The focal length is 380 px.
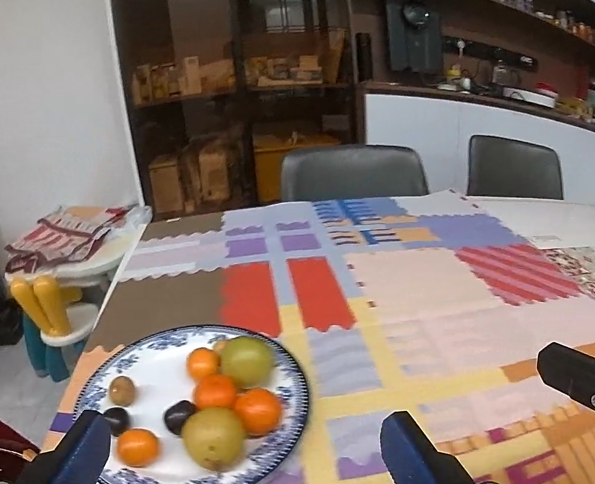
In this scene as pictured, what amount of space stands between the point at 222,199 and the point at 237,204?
0.066m

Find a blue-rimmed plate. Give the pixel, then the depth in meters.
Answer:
(292,381), 0.320 meters

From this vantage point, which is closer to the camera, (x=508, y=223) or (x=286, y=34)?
(x=508, y=223)

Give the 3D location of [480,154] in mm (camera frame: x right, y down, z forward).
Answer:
(561, -287, 1029)

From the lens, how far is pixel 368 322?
0.420 meters

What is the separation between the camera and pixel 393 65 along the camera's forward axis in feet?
5.041

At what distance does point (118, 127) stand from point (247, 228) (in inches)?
46.27

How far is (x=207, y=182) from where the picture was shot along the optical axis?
1.469m

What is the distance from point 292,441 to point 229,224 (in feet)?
1.653

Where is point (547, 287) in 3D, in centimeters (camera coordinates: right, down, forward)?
(39.3, 4.8, 48.6)

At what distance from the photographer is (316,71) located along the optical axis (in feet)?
4.474

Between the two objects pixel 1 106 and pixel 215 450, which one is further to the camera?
pixel 1 106

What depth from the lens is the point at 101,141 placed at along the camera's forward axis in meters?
1.501

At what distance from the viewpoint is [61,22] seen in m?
1.233

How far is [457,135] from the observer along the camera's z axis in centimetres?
133.8

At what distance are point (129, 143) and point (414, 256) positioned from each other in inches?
43.17

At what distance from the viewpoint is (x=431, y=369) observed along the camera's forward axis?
0.346 meters

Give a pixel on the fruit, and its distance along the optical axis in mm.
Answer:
[216, 393], 281 mm

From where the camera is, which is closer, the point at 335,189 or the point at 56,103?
the point at 335,189
